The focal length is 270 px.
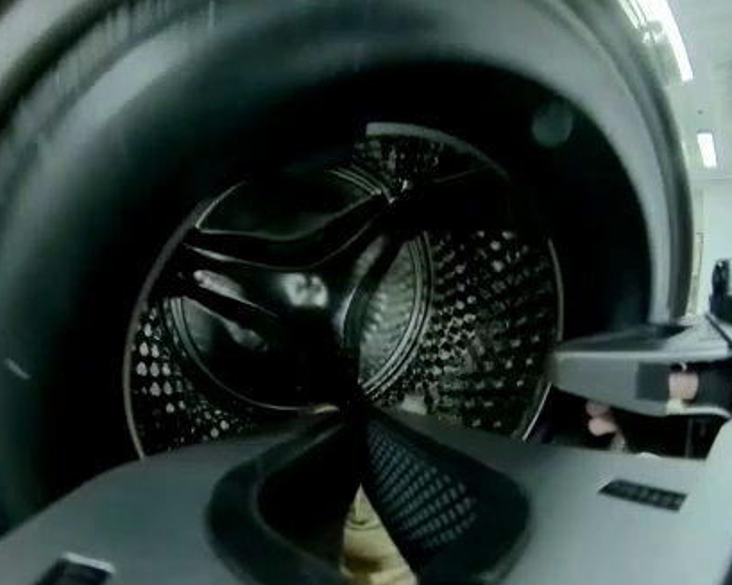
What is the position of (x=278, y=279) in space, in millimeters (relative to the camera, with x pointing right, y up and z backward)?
(-158, 22, -469)

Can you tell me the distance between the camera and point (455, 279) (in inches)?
18.88

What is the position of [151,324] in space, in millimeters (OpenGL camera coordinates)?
(-337, -56, -353)

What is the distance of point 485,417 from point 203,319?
1.557 ft

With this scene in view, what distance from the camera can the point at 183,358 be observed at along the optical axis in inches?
15.96

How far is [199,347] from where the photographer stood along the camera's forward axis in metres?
0.42

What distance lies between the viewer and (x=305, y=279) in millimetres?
495

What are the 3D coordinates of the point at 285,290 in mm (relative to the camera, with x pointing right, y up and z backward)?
(-148, 2, -479)

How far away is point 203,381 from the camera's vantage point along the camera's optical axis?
0.42 meters

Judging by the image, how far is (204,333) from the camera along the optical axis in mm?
422

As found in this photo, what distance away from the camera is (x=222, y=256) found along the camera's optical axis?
16.26 inches

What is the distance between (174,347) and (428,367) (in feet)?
1.50

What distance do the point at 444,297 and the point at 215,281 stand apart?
418mm

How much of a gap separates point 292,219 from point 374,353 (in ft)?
1.03

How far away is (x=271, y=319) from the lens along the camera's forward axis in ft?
1.50

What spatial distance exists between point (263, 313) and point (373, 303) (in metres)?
0.22

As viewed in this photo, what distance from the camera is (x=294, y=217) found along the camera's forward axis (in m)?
0.44
